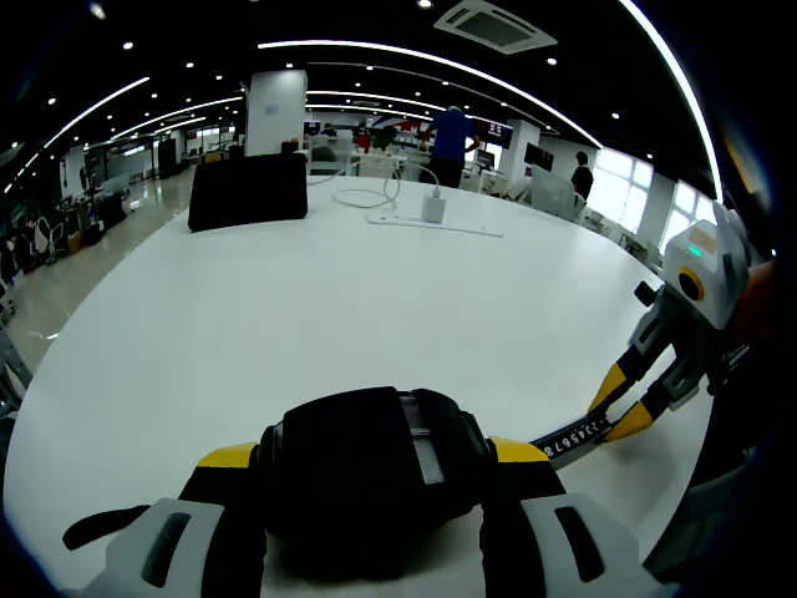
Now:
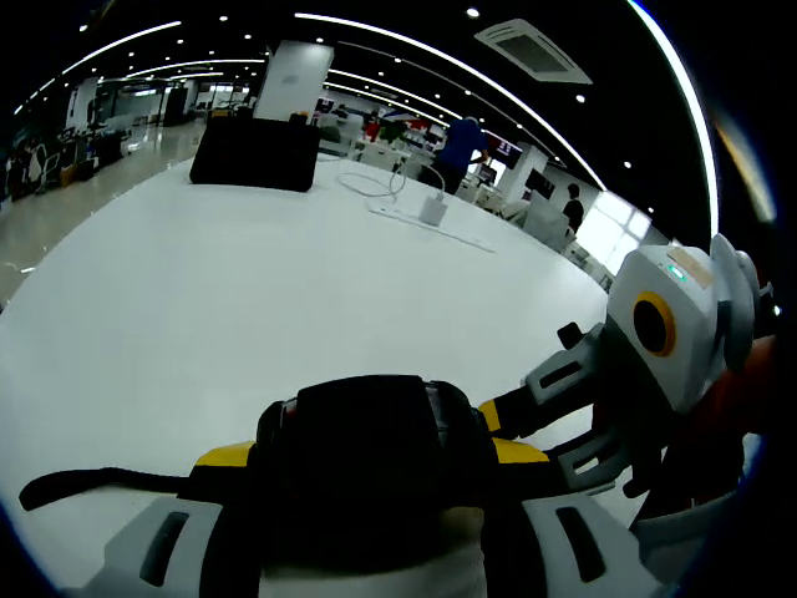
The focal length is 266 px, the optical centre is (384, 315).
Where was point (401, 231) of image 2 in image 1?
[404, 235]
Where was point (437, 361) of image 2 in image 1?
[454, 360]
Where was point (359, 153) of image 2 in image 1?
[356, 167]
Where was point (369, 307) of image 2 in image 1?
[376, 318]
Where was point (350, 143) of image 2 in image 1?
[345, 159]
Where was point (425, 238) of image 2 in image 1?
[430, 237]
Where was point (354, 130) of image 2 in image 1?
[346, 145]
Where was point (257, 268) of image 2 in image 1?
[261, 301]
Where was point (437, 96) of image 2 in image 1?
[418, 94]
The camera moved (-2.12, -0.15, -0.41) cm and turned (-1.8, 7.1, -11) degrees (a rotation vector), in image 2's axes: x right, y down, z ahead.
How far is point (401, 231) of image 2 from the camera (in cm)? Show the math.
Same point in image 1: (404, 235)
Lens distortion: small
Without the rotation = (404, 235) rotated by (1.8, -7.1, 11) degrees = (387, 228)
Disparity in x = 387 - 401 = -14 px
Pixels from centre = 387 - 384 = 3 px
Depth = (focal length * move right - pixels from centre * move ahead) / disparity = (266 * (-2.12) - 3 * (-0.41)) / (-14) = (-563.92 - (-1.23)) / (-14) = -562.69 / (-14) = 40.2 cm
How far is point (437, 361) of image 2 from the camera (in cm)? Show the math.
Same point in image 1: (454, 360)
Lens distortion: small
Without the rotation = (454, 360) rotated by (1.8, -7.1, 11) degrees = (411, 360)
Disparity in x = 411 - 437 = -26 px
Pixels from centre = 411 - 384 = 27 px
Depth = (focal length * move right - pixels from centre * move ahead) / disparity = (266 * (-2.12) - 27 * (-0.41)) / (-26) = (-563.92 - (-11.07)) / (-26) = -552.85 / (-26) = 21.3 cm
